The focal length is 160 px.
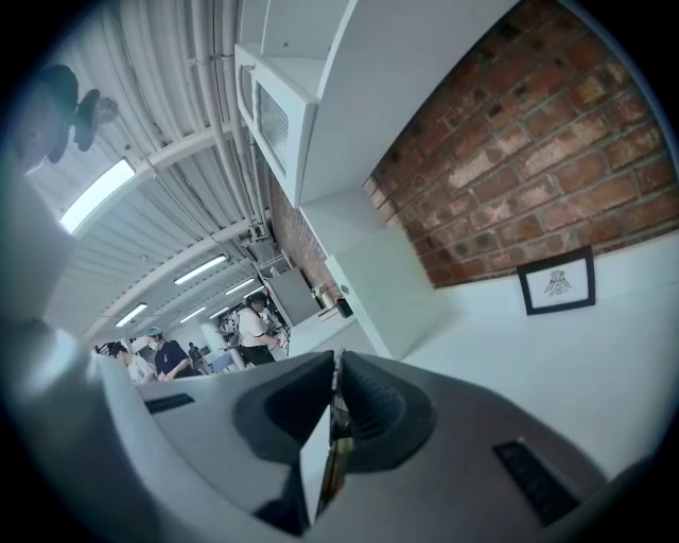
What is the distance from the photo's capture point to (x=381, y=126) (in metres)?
0.273

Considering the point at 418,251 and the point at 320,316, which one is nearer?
the point at 418,251

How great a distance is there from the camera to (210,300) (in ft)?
12.324

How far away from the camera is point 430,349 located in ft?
1.134

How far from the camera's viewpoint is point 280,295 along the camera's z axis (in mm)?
2327

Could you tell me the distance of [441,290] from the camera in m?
0.438

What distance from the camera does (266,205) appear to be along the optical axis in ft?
8.166

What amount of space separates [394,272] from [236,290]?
4844 mm

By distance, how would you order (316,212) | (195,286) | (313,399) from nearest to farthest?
(313,399)
(316,212)
(195,286)

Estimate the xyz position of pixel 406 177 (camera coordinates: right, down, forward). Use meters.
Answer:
(0.201, -0.297, 0.435)

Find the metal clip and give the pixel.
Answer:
[340, 448]

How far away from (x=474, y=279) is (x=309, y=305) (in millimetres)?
2278

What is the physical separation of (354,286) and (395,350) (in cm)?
19.5

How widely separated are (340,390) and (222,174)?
102.02 inches

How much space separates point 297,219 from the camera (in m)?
1.526

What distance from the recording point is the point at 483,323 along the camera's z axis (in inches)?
11.93

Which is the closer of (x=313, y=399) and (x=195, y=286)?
(x=313, y=399)

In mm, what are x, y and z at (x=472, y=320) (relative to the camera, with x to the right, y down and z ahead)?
(336, 124, 336)
